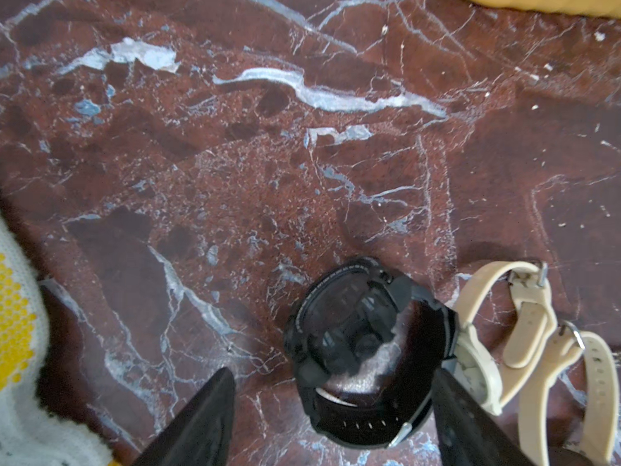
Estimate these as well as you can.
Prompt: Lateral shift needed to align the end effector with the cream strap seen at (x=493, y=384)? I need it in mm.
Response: Right: 67 millimetres.

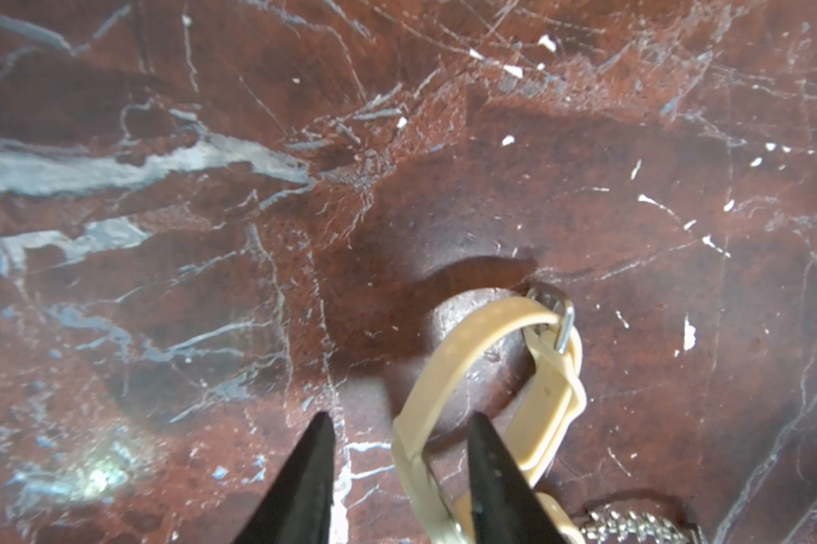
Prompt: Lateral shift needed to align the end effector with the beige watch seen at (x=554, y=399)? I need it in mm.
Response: Right: 46 millimetres.

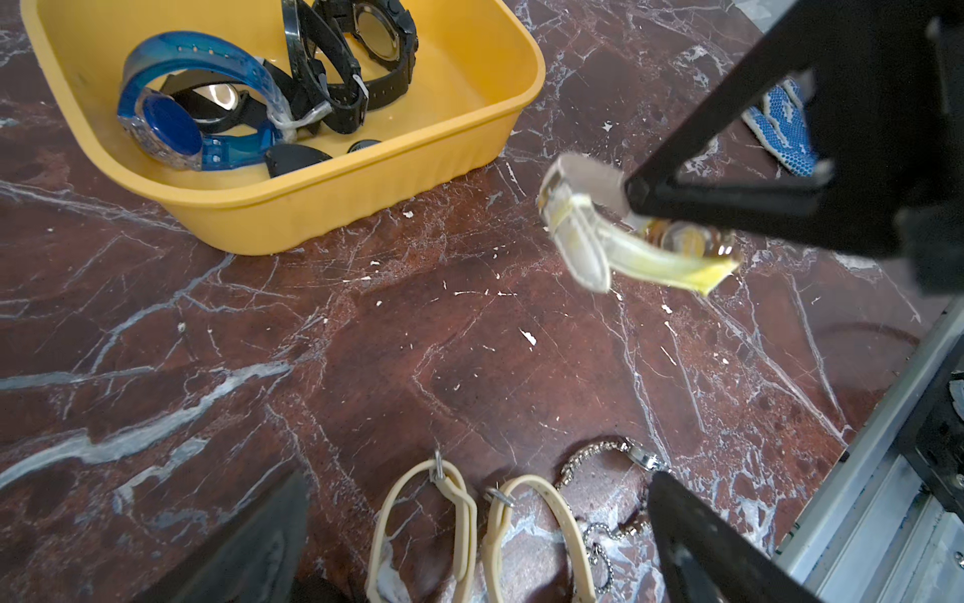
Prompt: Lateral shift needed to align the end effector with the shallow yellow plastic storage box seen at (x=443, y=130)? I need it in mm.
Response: Left: 19 millimetres.

